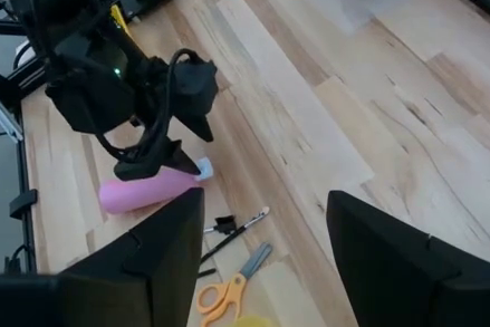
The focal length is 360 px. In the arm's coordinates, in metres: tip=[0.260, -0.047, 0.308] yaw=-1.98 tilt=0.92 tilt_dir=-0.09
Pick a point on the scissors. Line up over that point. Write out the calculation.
Scissors: pixel (228, 289)
Spot straight below the gripper: (362, 299)
Gap right in the image ≈ -0.149 m
Gap up in the image ≈ 0.015 m
Image right, in the arm's axes = (cos(yaw), sin(yaw)) = (cos(-1.98), sin(-1.98)) = (-0.398, -0.917)
Image up, in the arm's axes = (-sin(yaw), cos(yaw)) = (0.917, -0.398)
Move = gap right × image right + gap up × image up = -0.149 × (-0.398, -0.917) + 0.015 × (0.917, -0.398) = (0.073, 0.131) m
Goal = tip + move = (0.260, -0.047) + (0.073, 0.131) = (0.333, 0.084) m
Distance to move = √(0.073² + 0.131²) = 0.150 m
Already lined up (within 0.02 m)? 0.150 ≥ 0.02, so no
